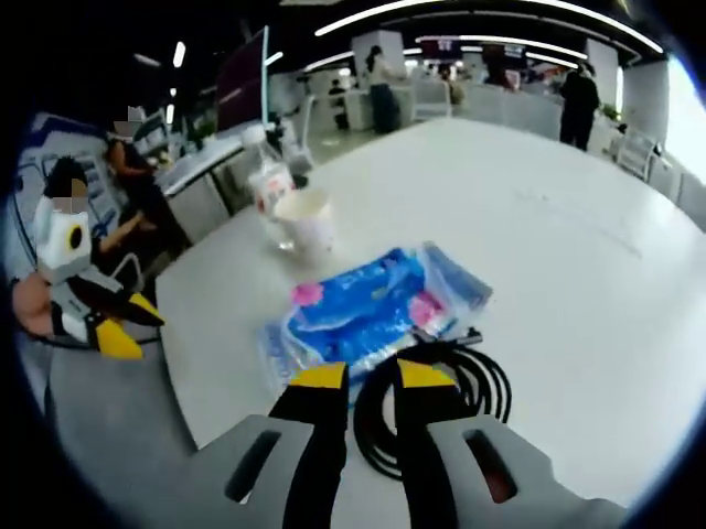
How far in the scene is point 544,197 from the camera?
1.051ft

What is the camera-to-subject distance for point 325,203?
0.793ft

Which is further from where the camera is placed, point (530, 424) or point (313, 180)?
point (313, 180)

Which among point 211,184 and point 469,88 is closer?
point 469,88

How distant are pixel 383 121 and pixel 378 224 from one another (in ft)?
11.163

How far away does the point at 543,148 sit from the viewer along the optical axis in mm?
516

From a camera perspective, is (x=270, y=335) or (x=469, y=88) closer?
(x=270, y=335)

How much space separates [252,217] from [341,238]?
0.738ft

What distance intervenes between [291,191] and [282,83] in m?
4.472

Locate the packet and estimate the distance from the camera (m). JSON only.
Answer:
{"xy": [370, 303], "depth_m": 0.191}

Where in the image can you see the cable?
[485,386]

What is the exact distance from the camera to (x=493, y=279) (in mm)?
226

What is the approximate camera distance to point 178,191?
307mm

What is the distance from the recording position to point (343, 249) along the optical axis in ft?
0.995

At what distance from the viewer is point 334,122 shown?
3549 mm

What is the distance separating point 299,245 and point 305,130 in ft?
4.227

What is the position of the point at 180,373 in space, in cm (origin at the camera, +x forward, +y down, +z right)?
(19.4, 13.9, -22.2)

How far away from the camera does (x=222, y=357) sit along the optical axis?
20.8 cm

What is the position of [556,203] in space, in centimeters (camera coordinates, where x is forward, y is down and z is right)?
(30.5, -10.0, 34.5)
